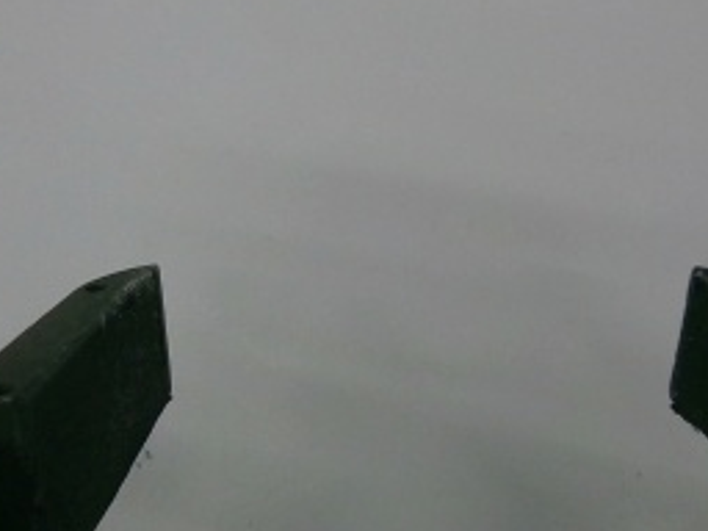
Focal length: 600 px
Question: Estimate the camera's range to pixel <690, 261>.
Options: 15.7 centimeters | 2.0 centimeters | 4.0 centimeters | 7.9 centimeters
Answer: 15.7 centimeters

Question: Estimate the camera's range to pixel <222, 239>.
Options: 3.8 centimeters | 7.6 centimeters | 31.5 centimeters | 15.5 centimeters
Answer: 15.5 centimeters

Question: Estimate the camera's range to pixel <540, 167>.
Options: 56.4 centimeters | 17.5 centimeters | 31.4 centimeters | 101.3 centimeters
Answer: 17.5 centimeters

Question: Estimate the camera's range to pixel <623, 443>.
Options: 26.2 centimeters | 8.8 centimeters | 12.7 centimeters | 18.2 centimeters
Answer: 12.7 centimeters

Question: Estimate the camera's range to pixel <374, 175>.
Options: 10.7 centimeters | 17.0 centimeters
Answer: 17.0 centimeters

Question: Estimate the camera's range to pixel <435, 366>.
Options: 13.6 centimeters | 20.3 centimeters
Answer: 13.6 centimeters

